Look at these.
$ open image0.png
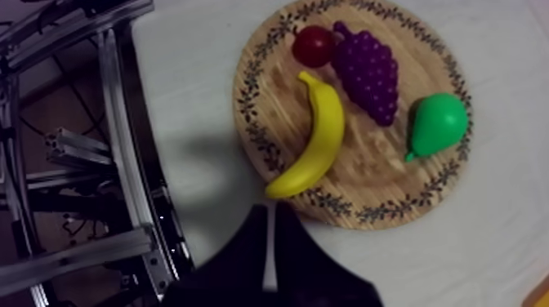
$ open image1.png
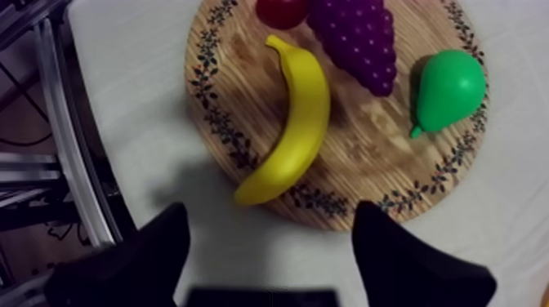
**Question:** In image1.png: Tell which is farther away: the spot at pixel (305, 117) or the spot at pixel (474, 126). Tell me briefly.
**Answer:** The spot at pixel (474, 126), I'd say.

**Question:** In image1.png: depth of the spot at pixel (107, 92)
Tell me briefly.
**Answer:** The spot at pixel (107, 92) sits about 264 mm away.

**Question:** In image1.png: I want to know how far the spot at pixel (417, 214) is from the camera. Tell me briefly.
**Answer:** Maybe 265 mm.

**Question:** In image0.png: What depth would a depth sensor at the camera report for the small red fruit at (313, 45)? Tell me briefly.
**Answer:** Around 333 mm.

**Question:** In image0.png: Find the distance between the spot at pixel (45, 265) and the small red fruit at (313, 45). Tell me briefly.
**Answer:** That's roughly 400 mm.

